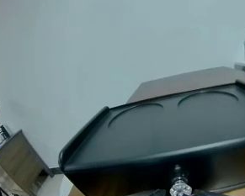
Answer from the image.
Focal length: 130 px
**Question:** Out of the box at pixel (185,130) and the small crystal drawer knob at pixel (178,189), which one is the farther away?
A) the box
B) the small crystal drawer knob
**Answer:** A) the box

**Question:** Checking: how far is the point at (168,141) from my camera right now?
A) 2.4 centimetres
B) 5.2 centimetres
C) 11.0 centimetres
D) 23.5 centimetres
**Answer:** C) 11.0 centimetres

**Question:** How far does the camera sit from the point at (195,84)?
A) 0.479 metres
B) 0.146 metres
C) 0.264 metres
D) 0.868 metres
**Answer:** A) 0.479 metres

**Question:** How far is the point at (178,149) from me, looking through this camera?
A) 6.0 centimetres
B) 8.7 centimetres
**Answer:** B) 8.7 centimetres

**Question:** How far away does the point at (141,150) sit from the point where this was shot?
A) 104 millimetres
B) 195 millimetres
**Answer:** A) 104 millimetres

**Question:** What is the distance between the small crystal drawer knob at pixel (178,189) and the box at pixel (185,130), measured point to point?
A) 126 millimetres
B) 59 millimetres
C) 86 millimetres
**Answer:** B) 59 millimetres

